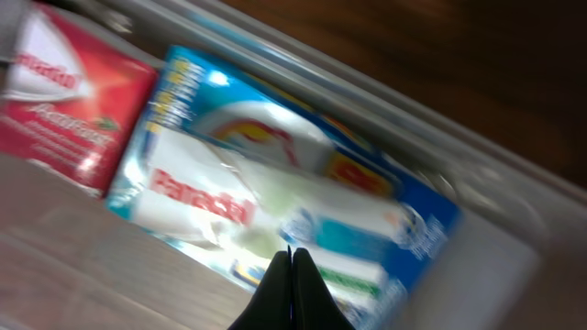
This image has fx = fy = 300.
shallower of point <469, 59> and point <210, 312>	point <469, 59>
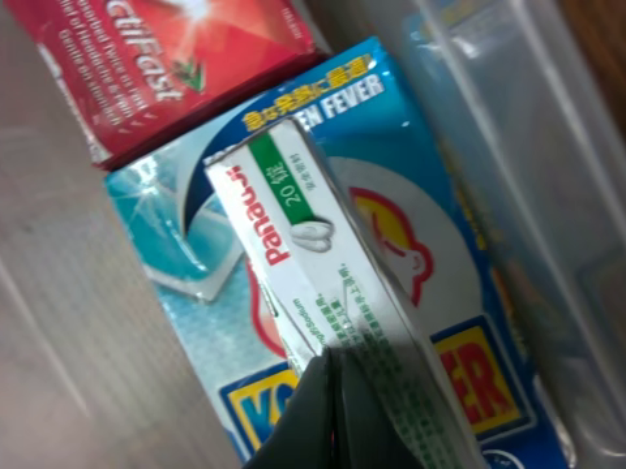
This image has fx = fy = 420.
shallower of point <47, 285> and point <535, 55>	point <535, 55>
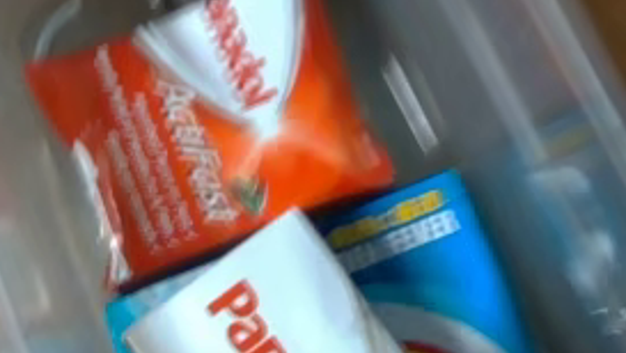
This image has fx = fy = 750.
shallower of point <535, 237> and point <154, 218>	point <154, 218>
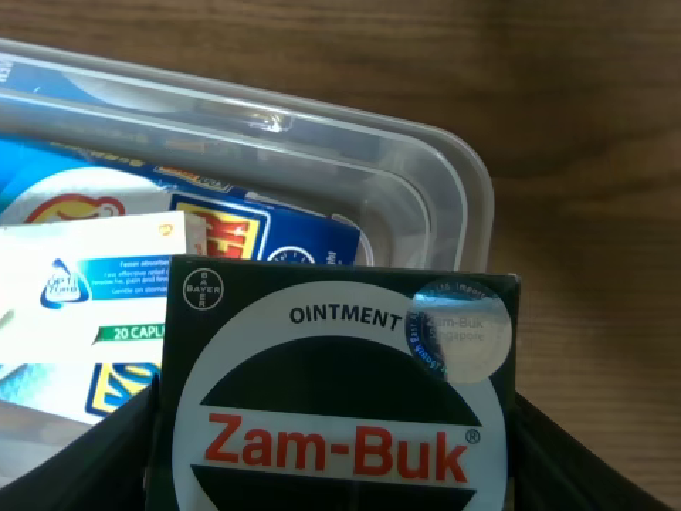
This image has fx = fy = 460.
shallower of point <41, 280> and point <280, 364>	point <280, 364>
